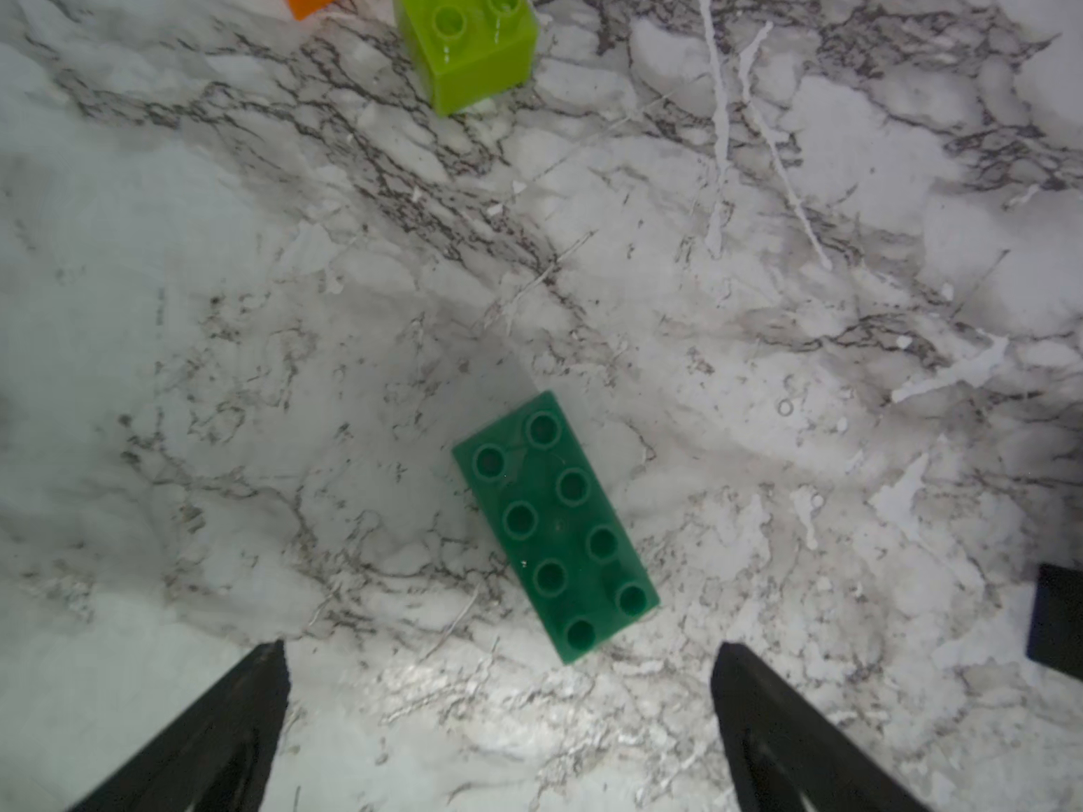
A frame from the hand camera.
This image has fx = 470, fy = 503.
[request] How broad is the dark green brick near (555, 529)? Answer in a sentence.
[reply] Side to side, the width of the dark green brick near (555, 529) is about 3.1cm.
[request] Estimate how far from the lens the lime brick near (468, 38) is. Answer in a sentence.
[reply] The lime brick near (468, 38) appears at a camera distance of 12.4cm.
